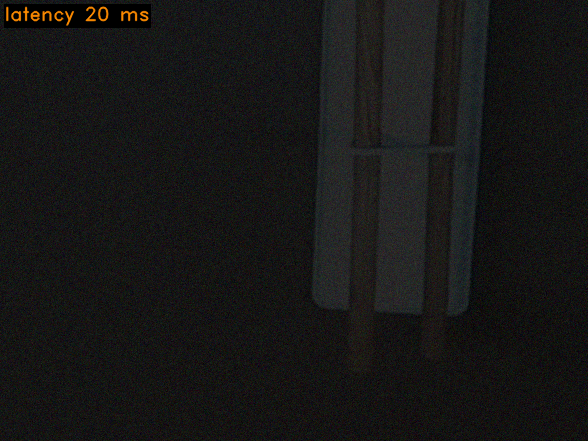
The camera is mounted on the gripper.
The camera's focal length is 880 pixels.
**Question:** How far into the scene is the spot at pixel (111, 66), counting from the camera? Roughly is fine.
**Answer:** 24 inches.

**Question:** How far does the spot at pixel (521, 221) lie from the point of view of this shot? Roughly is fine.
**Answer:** 23 inches.

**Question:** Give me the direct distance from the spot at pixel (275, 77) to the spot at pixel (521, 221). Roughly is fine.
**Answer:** 8 inches.

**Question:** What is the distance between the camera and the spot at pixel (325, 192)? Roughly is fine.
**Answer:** 23 inches.

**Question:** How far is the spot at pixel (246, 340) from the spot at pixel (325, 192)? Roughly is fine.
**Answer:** 5 inches.

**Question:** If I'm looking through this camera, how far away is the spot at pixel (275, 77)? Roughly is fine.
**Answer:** 23 inches.

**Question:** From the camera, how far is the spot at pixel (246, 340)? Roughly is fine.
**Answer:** 24 inches.

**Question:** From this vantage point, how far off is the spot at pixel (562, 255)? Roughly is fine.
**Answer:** 23 inches.

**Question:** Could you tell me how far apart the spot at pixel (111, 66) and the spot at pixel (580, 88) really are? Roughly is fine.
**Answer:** 12 inches.

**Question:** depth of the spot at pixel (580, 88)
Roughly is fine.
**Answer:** 22 inches.

